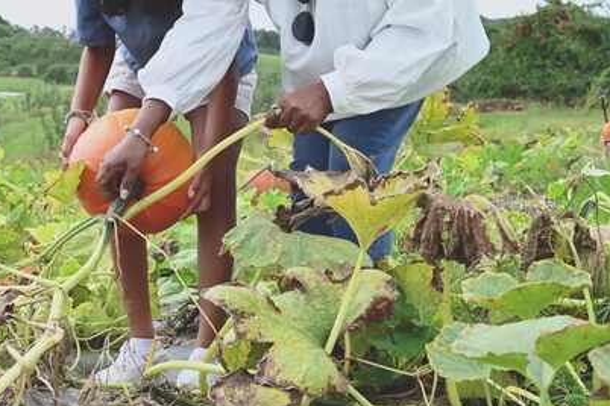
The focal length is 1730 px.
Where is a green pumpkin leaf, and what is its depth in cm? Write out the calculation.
Location: (301, 323)
Opposite edges: (238, 334), (393, 300)
Apparent size = sqrt((393 - 238)^2 + (334 - 300)^2) = 159 px
Real size ≈ 35.6 cm
Depth = focal length * real size / apparent size = 1730 * 35.6 / 159 = 387.3 cm
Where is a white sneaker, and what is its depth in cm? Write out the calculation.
Location: (129, 364)
Opposite edges: (99, 384), (152, 346)
Apparent size = sqrt((152 - 99)^2 + (384 - 346)^2) = 65 px
Real size ≈ 18.2 cm
Depth = focal length * real size / apparent size = 1730 * 18.2 / 65 = 484.4 cm
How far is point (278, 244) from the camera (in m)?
4.12
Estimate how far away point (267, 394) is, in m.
3.75
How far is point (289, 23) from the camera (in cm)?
500.6
